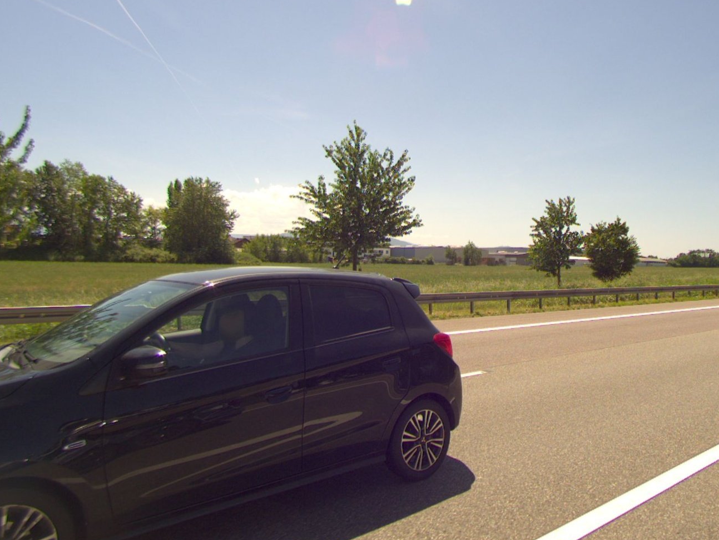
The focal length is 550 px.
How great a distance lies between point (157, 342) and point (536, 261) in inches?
1191

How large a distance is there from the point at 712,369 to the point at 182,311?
24.9 feet

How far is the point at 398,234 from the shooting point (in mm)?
22933

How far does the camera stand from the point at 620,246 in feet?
112

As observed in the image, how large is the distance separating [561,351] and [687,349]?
2.45 m

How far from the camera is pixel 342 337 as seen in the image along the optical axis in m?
5.17

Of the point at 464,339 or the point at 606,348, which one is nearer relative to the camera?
the point at 606,348

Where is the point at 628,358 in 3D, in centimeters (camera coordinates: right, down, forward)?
(448, 143, 886)

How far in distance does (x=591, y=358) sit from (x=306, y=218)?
15271mm

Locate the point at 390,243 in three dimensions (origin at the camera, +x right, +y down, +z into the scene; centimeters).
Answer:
(136, -116, 2436)

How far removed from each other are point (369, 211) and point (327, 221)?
183 cm

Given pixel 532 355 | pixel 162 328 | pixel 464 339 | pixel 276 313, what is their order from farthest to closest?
pixel 464 339 → pixel 532 355 → pixel 162 328 → pixel 276 313

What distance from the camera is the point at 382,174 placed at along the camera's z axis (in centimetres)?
2289

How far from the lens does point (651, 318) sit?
52.5ft

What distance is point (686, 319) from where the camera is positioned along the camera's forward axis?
51.3ft

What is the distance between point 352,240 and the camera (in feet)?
76.3

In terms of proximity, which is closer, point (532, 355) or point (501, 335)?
point (532, 355)

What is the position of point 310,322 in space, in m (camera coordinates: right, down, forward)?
(-0.34, 0.35, 3.92)

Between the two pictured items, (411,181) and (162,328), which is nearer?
(162,328)

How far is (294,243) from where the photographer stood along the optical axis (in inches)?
845

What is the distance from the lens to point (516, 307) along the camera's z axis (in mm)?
21239

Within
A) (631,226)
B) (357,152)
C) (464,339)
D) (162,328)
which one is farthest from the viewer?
(631,226)

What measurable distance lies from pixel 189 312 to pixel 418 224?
68.2ft
